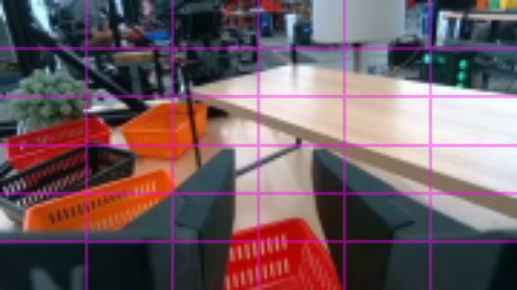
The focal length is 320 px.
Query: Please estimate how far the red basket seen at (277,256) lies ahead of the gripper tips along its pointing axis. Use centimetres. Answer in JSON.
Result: {"answer_cm": 12.8}
